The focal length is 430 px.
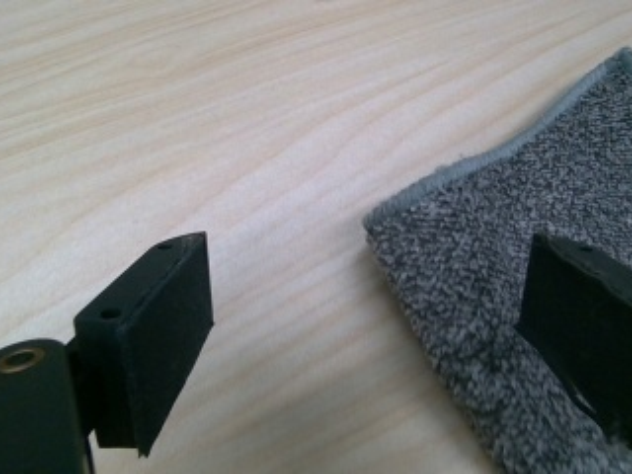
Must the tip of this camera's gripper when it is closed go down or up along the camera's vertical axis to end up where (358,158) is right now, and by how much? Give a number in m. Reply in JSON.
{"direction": "up", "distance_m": 0.036}

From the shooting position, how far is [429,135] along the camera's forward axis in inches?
6.37

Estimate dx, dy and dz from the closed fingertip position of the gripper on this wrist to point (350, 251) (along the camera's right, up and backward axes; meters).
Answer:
(-0.002, 0.003, -0.028)

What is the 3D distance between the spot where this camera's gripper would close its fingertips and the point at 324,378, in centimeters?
3.7

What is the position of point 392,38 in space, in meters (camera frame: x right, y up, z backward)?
(0.033, 0.085, -0.183)

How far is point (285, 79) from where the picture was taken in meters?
0.170

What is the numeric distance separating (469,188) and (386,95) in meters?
0.056

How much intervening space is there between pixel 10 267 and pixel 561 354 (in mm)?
151

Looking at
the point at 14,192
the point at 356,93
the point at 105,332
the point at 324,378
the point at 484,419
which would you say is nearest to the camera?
the point at 105,332

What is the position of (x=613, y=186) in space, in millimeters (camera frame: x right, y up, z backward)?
(106, 18, -148)

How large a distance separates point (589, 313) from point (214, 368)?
9.6 cm

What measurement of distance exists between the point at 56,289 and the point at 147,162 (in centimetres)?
5.0

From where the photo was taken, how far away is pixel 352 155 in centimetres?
15.7

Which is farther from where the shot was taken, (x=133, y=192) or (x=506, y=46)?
(x=506, y=46)

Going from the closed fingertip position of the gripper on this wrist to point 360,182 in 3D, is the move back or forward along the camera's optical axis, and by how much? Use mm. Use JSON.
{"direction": "forward", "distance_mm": 39}

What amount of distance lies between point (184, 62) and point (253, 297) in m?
0.102

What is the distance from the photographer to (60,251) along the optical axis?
5.39 inches

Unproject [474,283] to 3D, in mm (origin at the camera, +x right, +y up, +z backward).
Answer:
(44, -13, -116)

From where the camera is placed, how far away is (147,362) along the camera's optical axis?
71 millimetres

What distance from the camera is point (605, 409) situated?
70 millimetres

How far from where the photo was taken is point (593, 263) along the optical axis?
0.077 m

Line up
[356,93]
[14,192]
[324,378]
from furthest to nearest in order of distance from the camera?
1. [356,93]
2. [14,192]
3. [324,378]

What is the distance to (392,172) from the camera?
15.4 cm

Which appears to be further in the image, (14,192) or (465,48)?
(465,48)

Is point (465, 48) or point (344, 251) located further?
point (465, 48)

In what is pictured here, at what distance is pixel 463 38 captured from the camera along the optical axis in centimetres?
18.5

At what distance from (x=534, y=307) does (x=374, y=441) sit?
59 mm
